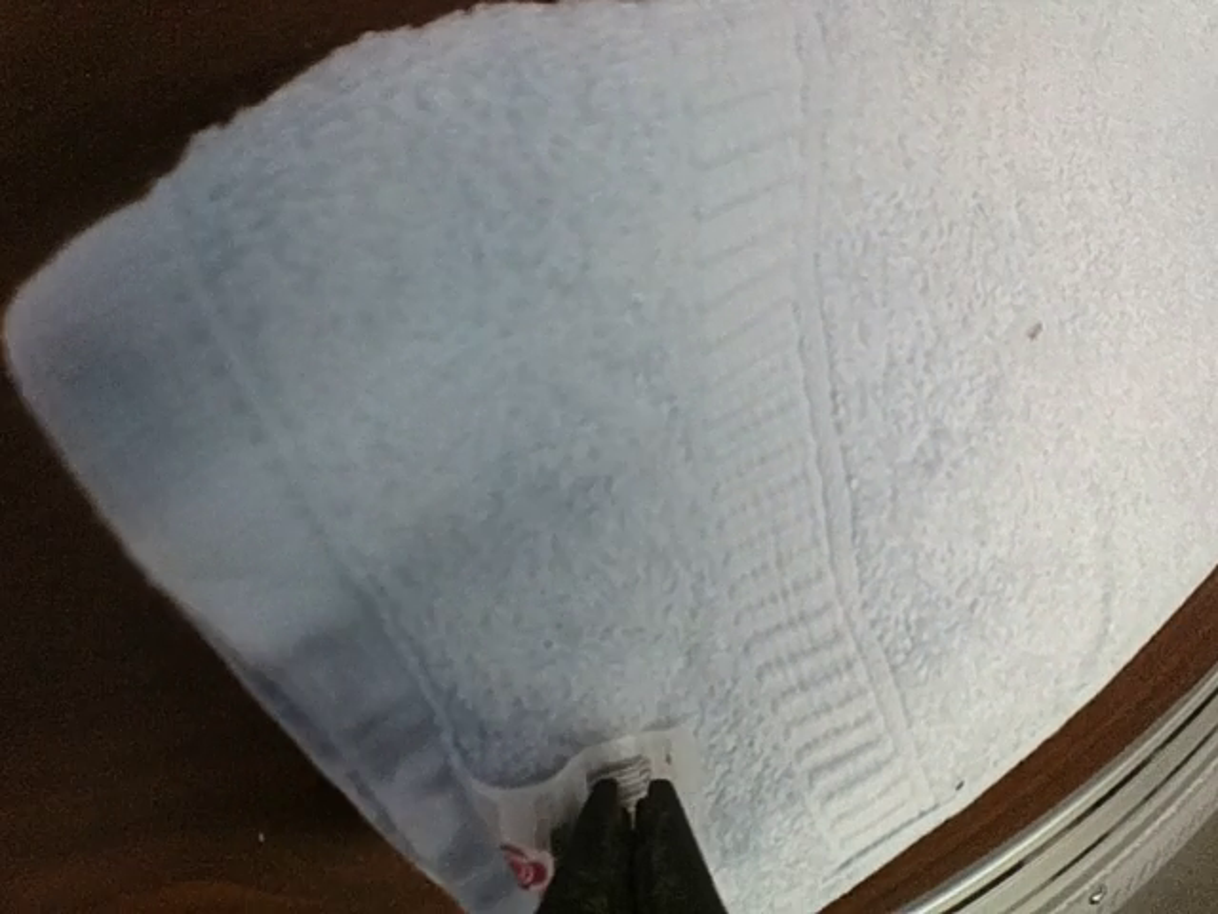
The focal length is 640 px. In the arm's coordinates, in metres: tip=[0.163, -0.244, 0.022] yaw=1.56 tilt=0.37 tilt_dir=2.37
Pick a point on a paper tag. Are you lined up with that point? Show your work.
Paper tag: pixel (530, 817)
Where the gripper would land: (628, 800)
Error right in the picture ≈ -0.016 m
Error up in the picture ≈ -0.003 m
Picture right, in the arm's axes = (cos(yaw), sin(yaw)) = (cos(1.56), sin(1.56)) = (0.011, 1.000)
Picture up, in the arm's axes = (-sin(yaw), cos(yaw)) = (-1.000, 0.011)
Move = error right × picture right + error up × picture up = -0.016 × (0.011, 1.000) + (-0.003) × (-1.000, 0.011) = (0.003, -0.016) m
New position = tip + move = (0.163, -0.244) + (0.003, -0.016) = (0.166, -0.260) m
Distance to move = √(0.003² + (-0.016)²) = 0.016 m
Lined up (within 0.02 m)? 0.016 < 0.02, so yes
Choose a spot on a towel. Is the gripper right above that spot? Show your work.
Towel: pixel (590, 372)
Where the gripper would land: (628, 800)
Error right in the picture ≈ -0.005 m
Error up in the picture ≈ 0.067 m
Picture right, in the arm's axes = (cos(yaw), sin(yaw)) = (cos(1.56), sin(1.56)) = (0.011, 1.000)
Picture up, in the arm's axes = (-sin(yaw), cos(yaw)) = (-1.000, 0.011)
Move = error right × picture right + error up × picture up = -0.005 × (0.011, 1.000) + 0.067 × (-1.000, 0.011) = (-0.067, -0.004) m
New position = tip + move = (0.163, -0.244) + (-0.067, -0.004) = (0.096, -0.248) m
Distance to move = √((-0.067)² + (-0.004)²) = 0.067 m
Lined up (within 0.02 m)? 0.067 ≥ 0.02, so no
